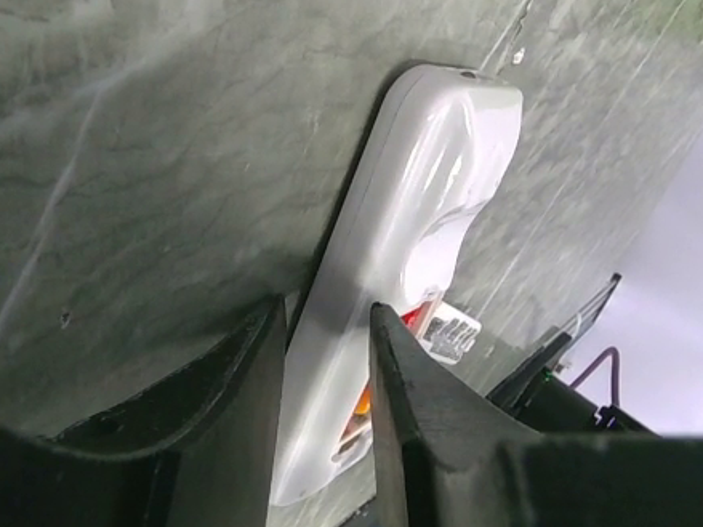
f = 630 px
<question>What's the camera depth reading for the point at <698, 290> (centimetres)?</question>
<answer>74.5 cm.</answer>
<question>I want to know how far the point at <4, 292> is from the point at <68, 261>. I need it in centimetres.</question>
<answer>1.0 cm.</answer>
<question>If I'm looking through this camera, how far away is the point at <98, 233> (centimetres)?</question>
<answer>9.6 cm.</answer>
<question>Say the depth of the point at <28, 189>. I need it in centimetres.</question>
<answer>8.3 cm.</answer>
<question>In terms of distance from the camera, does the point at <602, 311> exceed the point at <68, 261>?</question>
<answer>Yep.</answer>
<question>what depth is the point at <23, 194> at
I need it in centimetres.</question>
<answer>8.3 cm.</answer>
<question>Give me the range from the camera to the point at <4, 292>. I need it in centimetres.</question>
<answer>8.9 cm.</answer>
